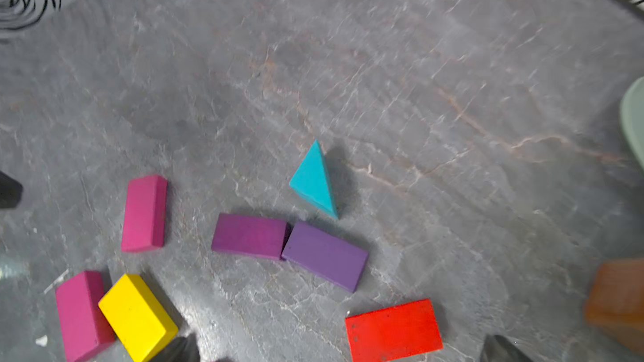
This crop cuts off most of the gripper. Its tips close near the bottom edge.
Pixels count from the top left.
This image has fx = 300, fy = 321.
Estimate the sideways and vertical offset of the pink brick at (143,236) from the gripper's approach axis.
166 millimetres left / 62 millimetres down
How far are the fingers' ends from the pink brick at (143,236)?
Roughly 225 millimetres
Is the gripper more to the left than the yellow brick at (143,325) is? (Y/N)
N
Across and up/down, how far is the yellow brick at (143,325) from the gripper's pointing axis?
150 millimetres left / 103 millimetres down
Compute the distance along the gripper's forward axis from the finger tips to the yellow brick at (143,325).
Roughly 92 millimetres
